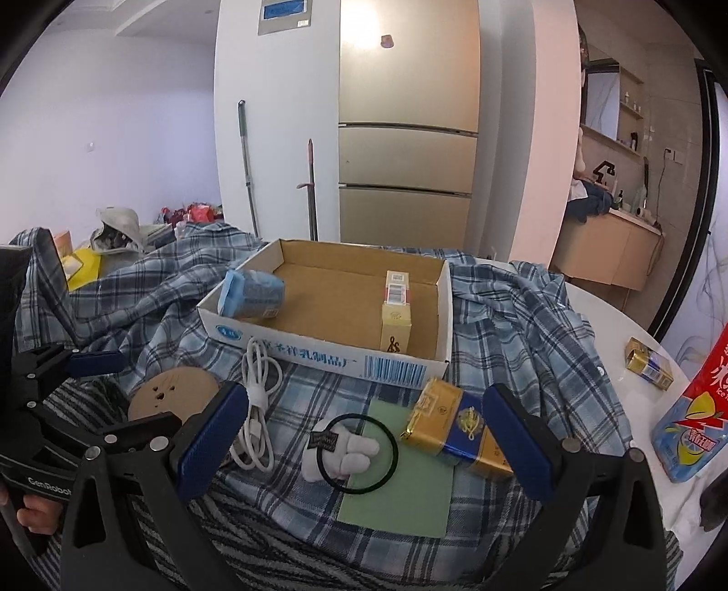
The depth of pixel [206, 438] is 72 mm.
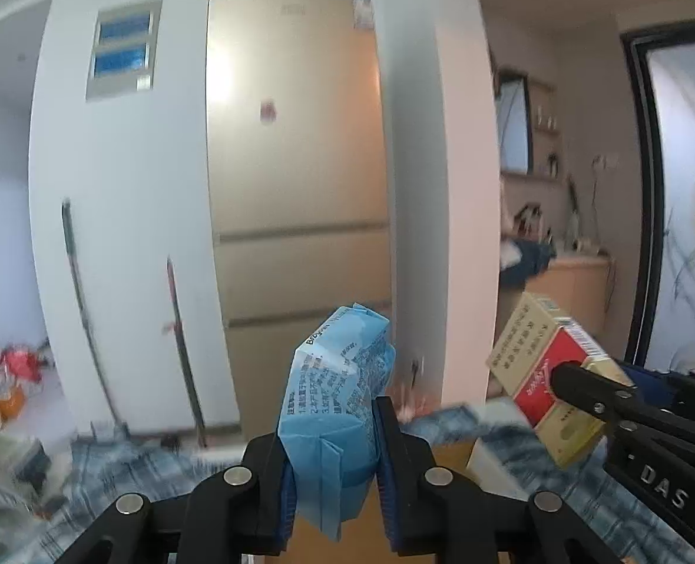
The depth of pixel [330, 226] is 1042 mm.
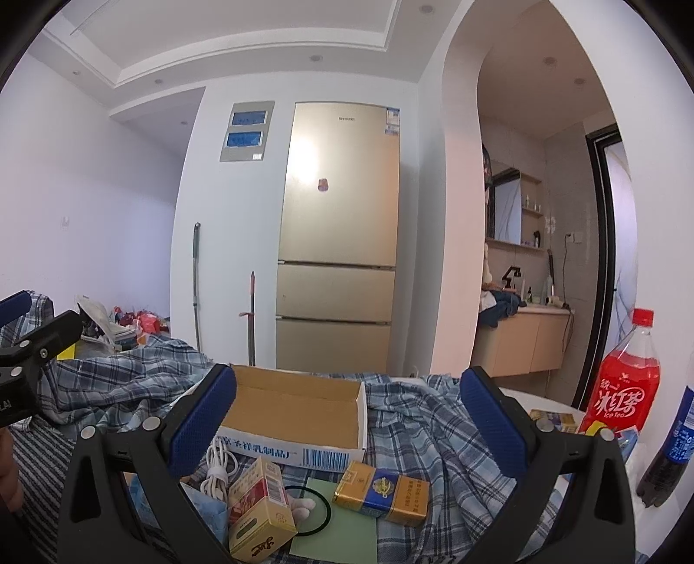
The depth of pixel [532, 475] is 43 mm.
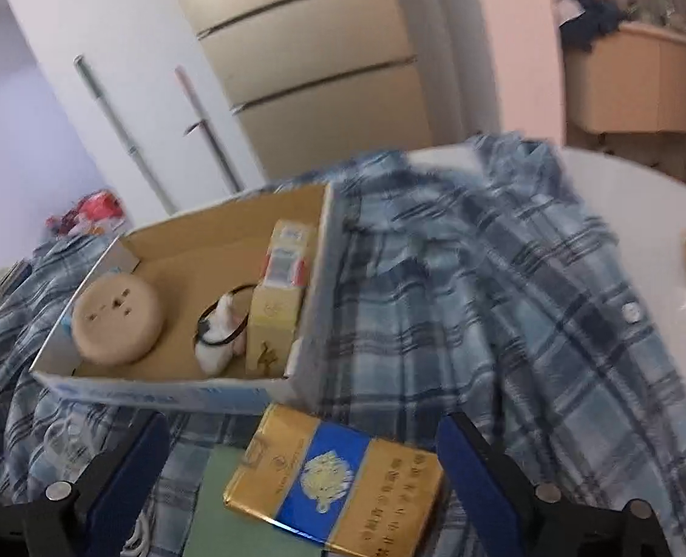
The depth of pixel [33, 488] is 168 mm.
